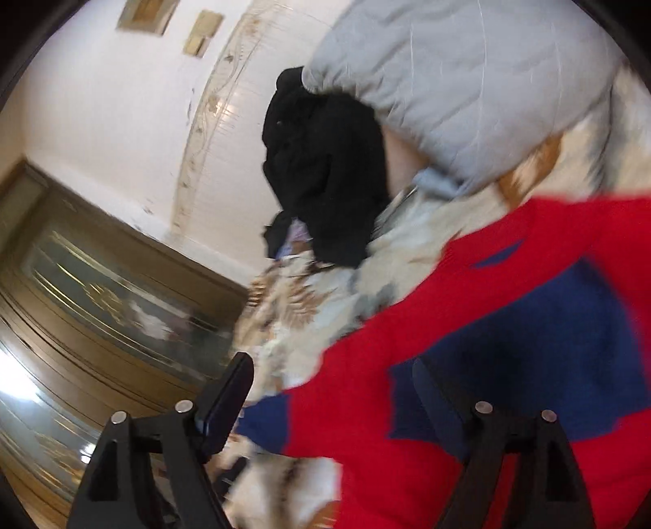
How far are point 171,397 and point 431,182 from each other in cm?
123.2

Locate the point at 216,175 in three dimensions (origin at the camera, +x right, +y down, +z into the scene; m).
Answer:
(-0.457, -0.445, 0.859)

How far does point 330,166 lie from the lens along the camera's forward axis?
1.391 feet

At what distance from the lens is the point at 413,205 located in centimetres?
36.9

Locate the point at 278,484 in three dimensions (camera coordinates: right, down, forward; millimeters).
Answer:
(-87, 328, 315)

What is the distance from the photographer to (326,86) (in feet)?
1.02

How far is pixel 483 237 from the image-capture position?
229 mm

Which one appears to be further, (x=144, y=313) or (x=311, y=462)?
(x=144, y=313)

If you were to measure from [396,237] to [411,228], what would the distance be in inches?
1.31

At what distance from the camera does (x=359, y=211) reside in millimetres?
445

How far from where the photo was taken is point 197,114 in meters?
0.63

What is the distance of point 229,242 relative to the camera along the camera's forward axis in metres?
1.19

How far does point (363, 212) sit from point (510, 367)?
36.6 centimetres

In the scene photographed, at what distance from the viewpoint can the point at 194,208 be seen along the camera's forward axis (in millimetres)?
1021

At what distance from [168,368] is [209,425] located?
3.887 ft

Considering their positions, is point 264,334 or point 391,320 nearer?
point 391,320

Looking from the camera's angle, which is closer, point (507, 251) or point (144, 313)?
point (507, 251)

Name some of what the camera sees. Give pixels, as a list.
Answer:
- red chest [549,346]
